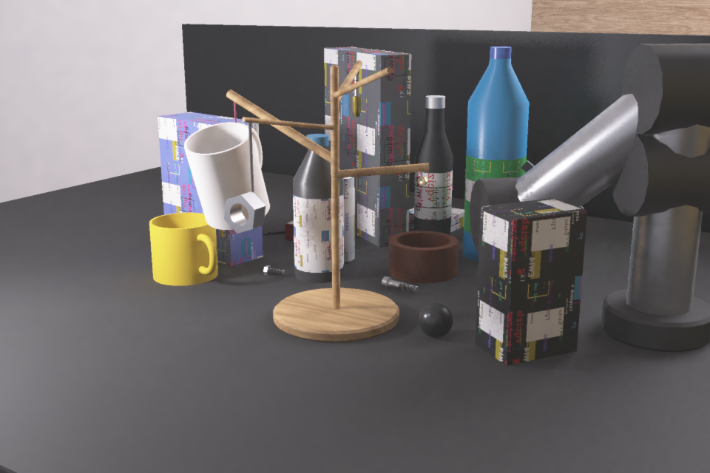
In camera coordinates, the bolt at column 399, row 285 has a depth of 1.138 meters.
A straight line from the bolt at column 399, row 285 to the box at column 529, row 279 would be 0.273 meters long.
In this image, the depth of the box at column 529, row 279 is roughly 0.897 meters.
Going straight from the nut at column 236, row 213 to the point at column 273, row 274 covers 0.296 meters.
